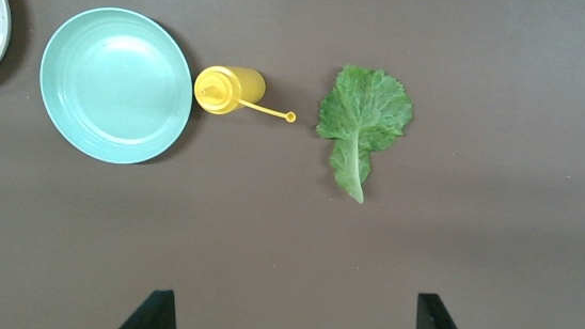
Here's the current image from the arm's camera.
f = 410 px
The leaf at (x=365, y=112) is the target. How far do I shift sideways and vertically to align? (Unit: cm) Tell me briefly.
6.3 centimeters right and 6.8 centimeters up.
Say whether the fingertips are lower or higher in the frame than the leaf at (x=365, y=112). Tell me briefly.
In the frame, the fingertips appear lower than the leaf at (x=365, y=112).
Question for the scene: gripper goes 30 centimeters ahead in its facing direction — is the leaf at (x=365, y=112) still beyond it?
yep
